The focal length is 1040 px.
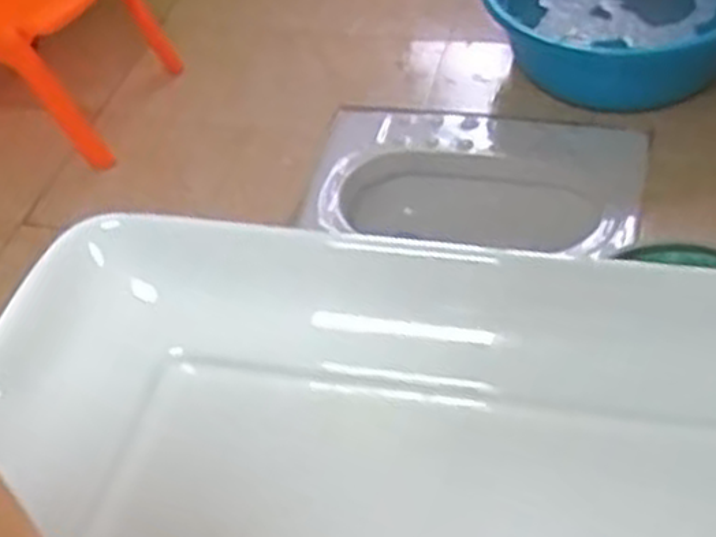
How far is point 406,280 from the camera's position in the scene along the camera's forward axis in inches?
18.23

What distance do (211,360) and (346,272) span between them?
7.2cm

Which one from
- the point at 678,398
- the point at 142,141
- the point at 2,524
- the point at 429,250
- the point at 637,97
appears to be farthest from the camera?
the point at 142,141

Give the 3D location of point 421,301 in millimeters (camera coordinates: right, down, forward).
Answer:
(28, 14, 454)

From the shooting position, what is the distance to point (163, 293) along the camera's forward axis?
482mm

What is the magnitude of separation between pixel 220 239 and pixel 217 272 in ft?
0.052

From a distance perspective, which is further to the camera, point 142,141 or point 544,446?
point 142,141

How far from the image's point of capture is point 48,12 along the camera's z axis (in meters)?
1.688

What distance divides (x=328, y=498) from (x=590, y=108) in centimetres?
150.3

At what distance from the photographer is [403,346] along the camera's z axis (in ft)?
1.476

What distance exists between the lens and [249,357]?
47.0 centimetres

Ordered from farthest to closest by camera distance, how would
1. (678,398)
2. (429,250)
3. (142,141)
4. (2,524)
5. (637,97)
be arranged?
(142,141)
(637,97)
(429,250)
(678,398)
(2,524)

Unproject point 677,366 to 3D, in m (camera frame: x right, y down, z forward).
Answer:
(0.133, 0.041, 0.422)

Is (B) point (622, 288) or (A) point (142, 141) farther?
(A) point (142, 141)

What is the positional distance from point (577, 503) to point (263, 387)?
0.145 meters

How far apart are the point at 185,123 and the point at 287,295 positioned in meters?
1.533

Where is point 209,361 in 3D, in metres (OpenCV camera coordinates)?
(-0.066, 0.042, 0.472)

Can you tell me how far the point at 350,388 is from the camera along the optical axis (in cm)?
45.5

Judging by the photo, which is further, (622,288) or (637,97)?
(637,97)

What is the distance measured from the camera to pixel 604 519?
403 mm

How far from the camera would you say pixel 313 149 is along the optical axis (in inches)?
73.90

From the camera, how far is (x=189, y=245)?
0.487 m

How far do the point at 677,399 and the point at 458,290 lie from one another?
104 millimetres
